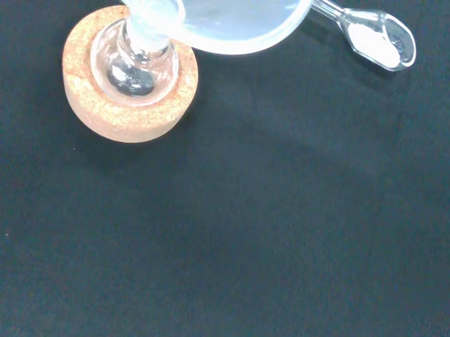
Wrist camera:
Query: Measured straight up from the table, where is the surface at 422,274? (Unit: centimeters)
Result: ~0.0cm
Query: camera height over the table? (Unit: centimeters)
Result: ~27.1cm
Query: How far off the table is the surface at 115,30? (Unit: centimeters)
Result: ~4.1cm
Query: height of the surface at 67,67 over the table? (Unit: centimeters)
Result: ~2.9cm
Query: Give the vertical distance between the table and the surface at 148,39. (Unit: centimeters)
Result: ~7.9cm
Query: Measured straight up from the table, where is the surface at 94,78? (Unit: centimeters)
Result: ~3.0cm
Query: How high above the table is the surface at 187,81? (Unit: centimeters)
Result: ~2.9cm
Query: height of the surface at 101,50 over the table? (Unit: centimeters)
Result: ~3.5cm
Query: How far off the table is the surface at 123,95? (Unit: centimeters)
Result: ~3.0cm
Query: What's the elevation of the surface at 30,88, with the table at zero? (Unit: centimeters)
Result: ~0.0cm
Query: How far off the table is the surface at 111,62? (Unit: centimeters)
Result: ~3.6cm
